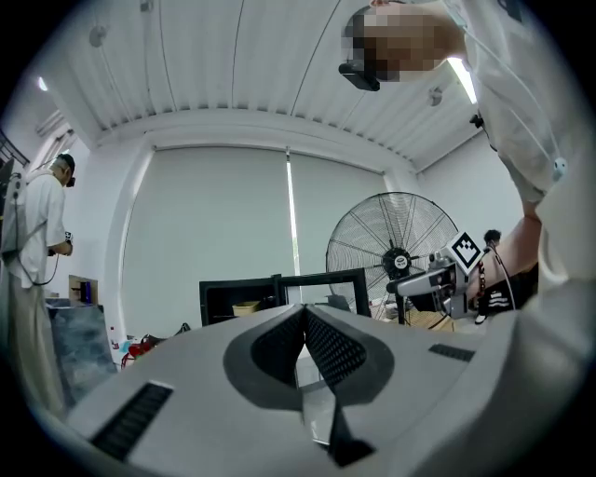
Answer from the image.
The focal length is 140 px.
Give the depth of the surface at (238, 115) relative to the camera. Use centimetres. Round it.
The surface at (238, 115) sits about 124 centimetres away.

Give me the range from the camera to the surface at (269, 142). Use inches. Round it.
Maybe 59 inches.

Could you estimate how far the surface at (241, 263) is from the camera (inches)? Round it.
Roughly 46 inches.

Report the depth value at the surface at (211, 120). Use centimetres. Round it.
About 115 centimetres.

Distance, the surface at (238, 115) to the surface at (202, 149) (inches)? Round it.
22 inches

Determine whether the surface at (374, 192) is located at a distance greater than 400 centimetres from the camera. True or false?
false

